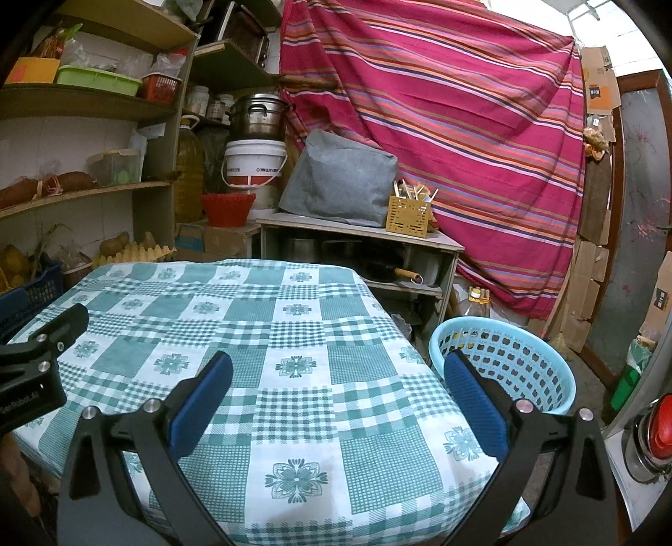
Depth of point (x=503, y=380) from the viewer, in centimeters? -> Approximately 39.6 cm.
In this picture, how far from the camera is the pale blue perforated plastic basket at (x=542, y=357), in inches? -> Approximately 13.0 in.
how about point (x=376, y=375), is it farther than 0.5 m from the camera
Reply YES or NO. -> NO.
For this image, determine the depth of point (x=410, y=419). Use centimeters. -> Approximately 22.4 cm.
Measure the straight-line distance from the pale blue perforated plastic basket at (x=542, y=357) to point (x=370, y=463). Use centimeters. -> Approximately 36.7 cm.
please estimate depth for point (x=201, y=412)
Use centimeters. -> Approximately 7.0 cm.
